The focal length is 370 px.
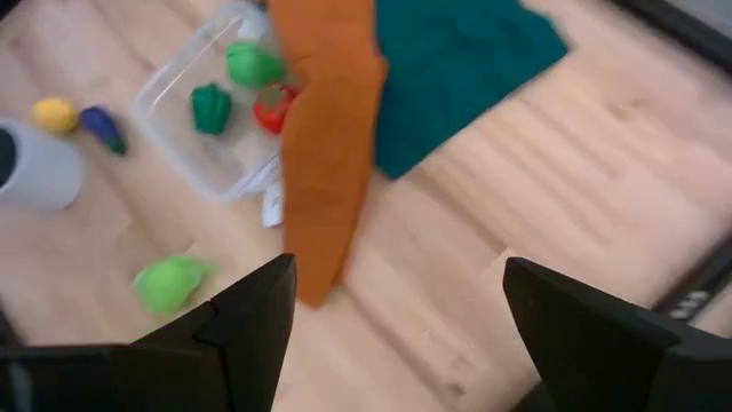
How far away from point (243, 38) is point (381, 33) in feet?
0.572

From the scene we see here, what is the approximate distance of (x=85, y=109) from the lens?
1.469 feet

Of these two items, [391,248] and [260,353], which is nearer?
[260,353]

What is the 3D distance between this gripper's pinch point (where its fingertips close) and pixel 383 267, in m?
0.264

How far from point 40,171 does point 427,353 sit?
18.37 inches

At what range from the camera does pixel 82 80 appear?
1.646 ft

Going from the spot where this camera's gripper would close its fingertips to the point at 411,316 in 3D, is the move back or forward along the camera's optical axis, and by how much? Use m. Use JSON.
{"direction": "forward", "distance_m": 0.246}

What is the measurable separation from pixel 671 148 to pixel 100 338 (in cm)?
62.5

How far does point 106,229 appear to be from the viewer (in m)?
0.447

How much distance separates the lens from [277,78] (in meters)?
0.415

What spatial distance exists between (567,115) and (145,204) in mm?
476

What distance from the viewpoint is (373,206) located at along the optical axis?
383mm

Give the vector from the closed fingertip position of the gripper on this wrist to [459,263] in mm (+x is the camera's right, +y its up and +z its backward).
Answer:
(82, -33, -247)

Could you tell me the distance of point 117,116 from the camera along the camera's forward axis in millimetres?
477

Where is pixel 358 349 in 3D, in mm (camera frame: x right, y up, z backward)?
(-4, -136, -360)

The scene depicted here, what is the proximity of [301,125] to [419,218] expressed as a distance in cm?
14.5

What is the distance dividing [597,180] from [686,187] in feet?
0.238

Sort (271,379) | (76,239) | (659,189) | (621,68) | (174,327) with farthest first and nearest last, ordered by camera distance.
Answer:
(76,239), (621,68), (659,189), (271,379), (174,327)

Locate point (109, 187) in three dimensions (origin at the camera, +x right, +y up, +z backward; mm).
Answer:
(-315, 28, -458)

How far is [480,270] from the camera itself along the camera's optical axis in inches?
13.80

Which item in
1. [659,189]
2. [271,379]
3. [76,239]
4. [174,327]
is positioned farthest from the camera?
[76,239]

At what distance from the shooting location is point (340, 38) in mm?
367

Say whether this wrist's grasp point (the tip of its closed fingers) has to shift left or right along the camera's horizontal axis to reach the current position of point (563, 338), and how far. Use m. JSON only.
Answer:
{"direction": "right", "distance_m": 0.035}

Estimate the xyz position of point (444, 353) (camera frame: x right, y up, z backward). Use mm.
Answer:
(76, -133, -343)

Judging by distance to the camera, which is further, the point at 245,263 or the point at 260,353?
the point at 245,263

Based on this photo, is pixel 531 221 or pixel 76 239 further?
pixel 76 239

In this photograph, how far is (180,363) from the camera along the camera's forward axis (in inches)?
1.89
